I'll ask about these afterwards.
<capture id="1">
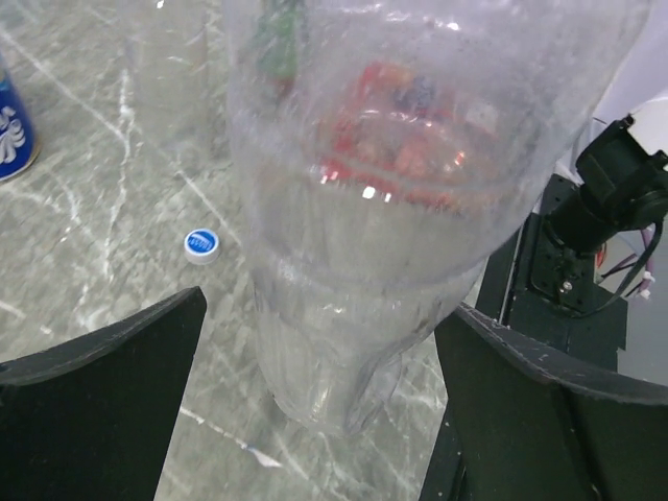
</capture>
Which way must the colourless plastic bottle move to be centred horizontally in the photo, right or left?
Right

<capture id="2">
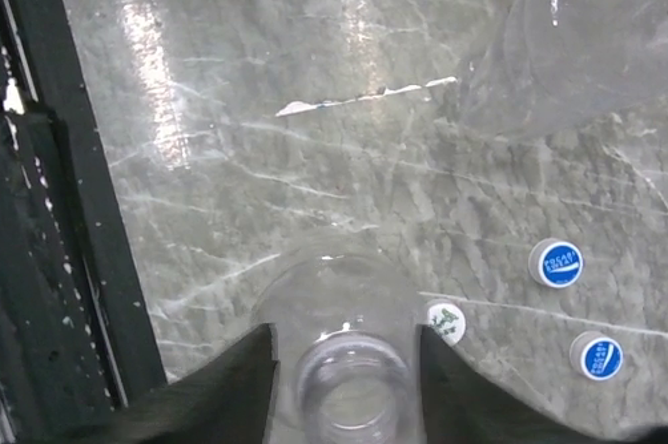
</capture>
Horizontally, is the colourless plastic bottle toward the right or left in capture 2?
Right

